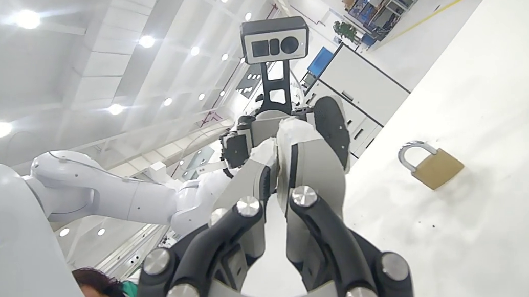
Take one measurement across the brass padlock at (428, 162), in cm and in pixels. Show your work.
Actual size ≈ 4.4 cm
Edge pixels: (417, 180), (438, 148)
Size in the image = √((438 - 417)² + (180 - 148)²) = 38 px
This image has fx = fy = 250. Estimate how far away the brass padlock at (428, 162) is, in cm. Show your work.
Depth = focal length · actual size / size in the image = 250 · 4.4 / 38 = 28.9 cm
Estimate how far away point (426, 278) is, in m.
0.224
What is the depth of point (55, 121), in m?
3.516
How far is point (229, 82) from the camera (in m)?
6.760
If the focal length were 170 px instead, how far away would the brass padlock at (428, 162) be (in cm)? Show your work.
Depth = focal length · actual size / size in the image = 170 · 4.4 / 38 = 19.7 cm
